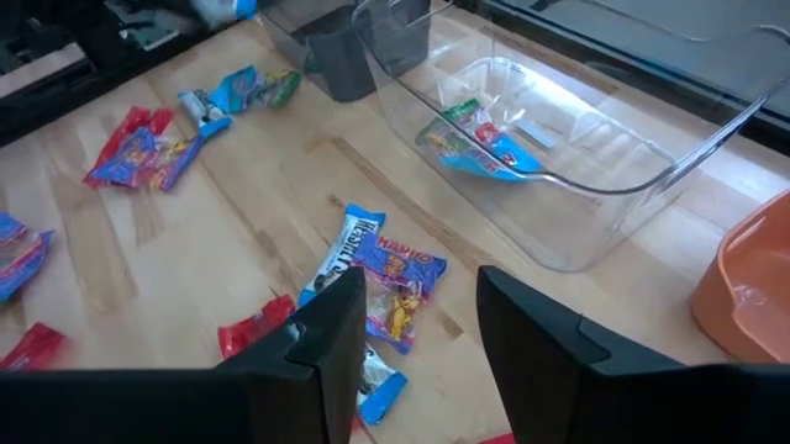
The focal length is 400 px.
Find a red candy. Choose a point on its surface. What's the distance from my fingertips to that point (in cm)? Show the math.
Where the fingertips would meet: pixel (432, 286), depth ≈ 10.9 cm
Red candy: pixel (237, 334), depth ≈ 28.8 cm
Forward = object depth − fingertip depth = 28.8 − 10.9 = 17.9 cm
Right of the fingertips ≈ -12.3 cm
Down from the fingertips ≈ 6.6 cm
Distance = √(forward² + right² + down²) = √(17.9² + (-12.3)² + 6.6²) = 22.7 cm
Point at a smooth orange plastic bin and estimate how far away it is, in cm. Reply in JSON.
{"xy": [728, 308], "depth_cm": 20.6}
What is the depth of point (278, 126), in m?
0.415
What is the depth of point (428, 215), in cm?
32.2
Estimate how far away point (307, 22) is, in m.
0.524
